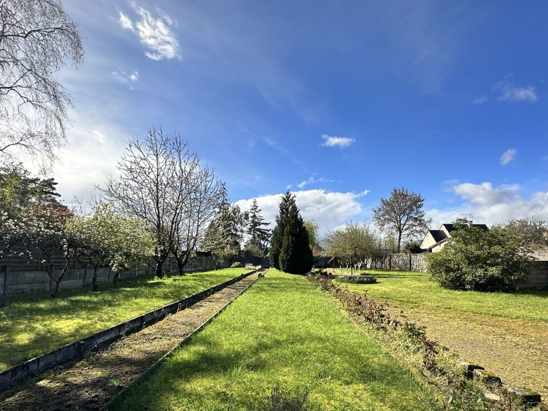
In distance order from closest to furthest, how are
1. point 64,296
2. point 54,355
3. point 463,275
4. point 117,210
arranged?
point 54,355, point 64,296, point 463,275, point 117,210

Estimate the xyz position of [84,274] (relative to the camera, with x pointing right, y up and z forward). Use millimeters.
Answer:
(-7906, -2914, 13165)

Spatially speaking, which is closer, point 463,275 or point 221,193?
point 463,275

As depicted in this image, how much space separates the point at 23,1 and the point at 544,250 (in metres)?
25.4

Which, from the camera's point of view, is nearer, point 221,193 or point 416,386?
point 416,386

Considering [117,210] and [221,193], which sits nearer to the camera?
[117,210]

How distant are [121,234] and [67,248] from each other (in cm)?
246

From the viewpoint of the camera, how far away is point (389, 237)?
148 feet

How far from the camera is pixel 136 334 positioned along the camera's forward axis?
5.86m

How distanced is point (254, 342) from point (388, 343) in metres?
2.35

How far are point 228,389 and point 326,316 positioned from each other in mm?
4565

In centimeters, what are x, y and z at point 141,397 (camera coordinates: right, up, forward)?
(-138, -201, 326)

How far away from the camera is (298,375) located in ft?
12.5

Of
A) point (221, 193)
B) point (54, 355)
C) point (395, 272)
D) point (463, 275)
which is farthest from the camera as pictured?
point (395, 272)

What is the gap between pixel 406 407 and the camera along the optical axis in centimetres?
305

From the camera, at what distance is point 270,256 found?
34.3 m

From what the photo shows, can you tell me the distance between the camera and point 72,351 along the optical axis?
14.7ft

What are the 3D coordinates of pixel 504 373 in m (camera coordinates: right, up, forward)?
(3.25, -2.35, 4.12)

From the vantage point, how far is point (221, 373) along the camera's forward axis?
154 inches

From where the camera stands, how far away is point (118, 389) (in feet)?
11.3

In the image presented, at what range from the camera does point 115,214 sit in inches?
558

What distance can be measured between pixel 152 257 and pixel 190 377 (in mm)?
17672

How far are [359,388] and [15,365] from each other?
4.21 m
